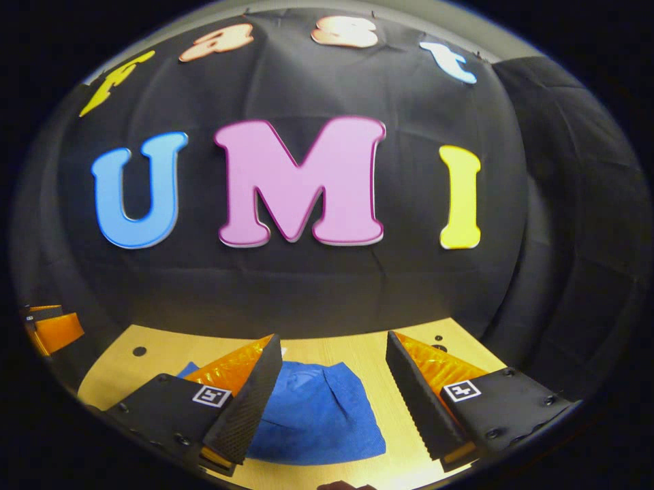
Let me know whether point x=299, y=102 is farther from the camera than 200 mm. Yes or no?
yes
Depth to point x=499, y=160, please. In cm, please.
about 48.2 cm
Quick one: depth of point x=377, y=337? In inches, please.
about 23.2 in
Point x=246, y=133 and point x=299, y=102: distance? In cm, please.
about 14.1 cm
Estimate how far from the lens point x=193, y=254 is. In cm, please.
about 46.7 cm
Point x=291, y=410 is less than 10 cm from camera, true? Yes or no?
no
